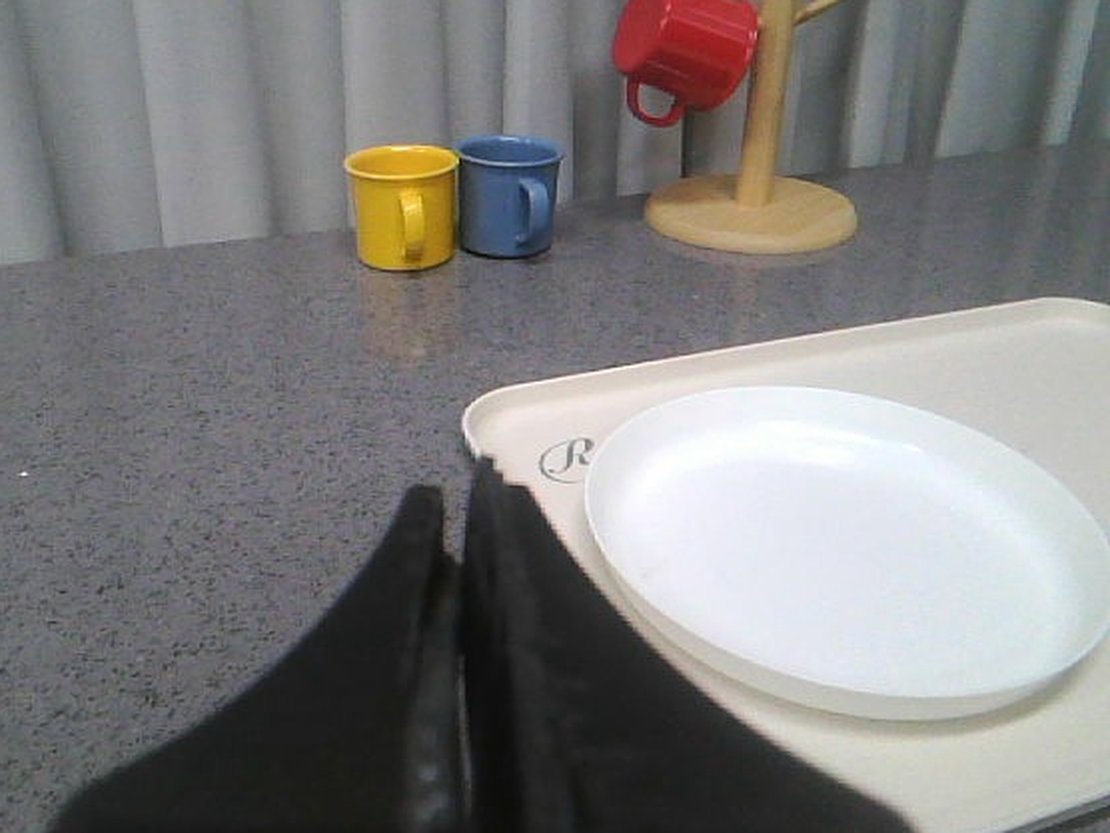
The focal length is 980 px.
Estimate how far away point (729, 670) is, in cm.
30.9
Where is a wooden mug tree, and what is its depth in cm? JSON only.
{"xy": [757, 210], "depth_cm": 71.0}
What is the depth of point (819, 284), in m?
0.612
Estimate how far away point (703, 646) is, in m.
0.313
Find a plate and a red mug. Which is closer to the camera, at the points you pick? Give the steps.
Plate: pixel (855, 554), depth ≈ 36.9 cm
Red mug: pixel (685, 36), depth ≈ 61.8 cm
Depths: 36.9 < 61.8
Answer: plate
